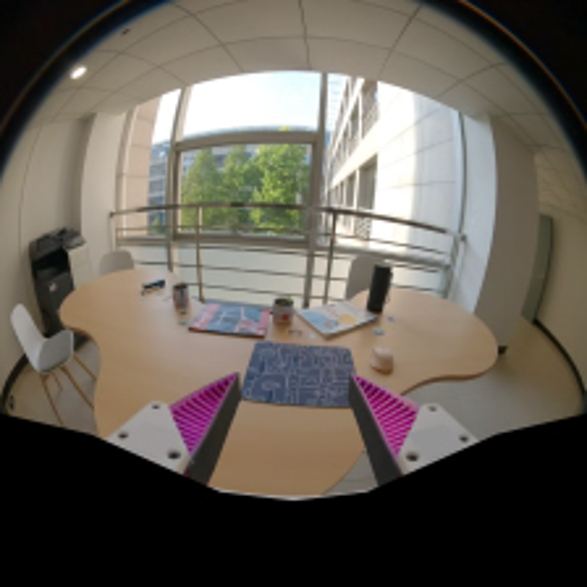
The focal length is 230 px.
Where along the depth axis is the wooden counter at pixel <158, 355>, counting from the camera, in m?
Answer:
The depth is 0.595 meters.
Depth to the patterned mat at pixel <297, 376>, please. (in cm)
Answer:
Approximately 58.5 centimeters.
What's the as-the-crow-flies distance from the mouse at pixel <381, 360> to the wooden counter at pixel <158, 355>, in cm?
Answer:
67.1 centimeters
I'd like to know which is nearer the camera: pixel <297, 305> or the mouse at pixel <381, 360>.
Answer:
the mouse at pixel <381, 360>
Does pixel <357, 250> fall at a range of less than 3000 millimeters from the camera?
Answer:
yes
